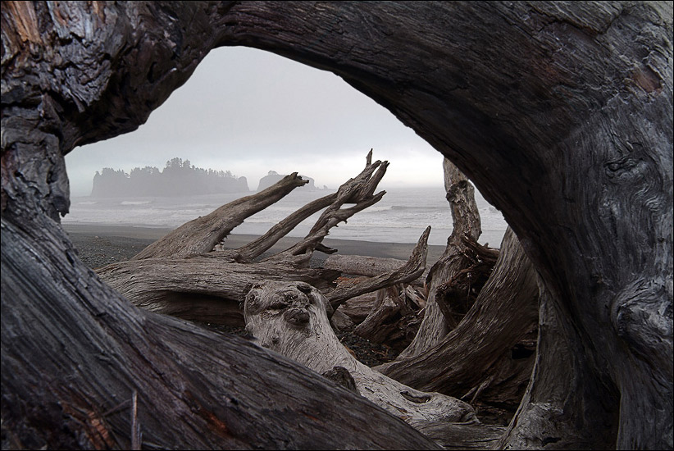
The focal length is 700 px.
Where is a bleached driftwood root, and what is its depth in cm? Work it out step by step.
Position in the image: (324, 351)
Edges: (247, 295), (476, 421)
Size in the image = √((476 - 247)² + (421 - 295)²) = 261 px
Real size ≈ 120.0 cm
Distance from the camera = focal length × real size / size in the image = 700 × 120.0 / 261 = 321.8 cm
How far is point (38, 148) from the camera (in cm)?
196.0
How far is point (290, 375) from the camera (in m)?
2.159
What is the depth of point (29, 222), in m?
1.949
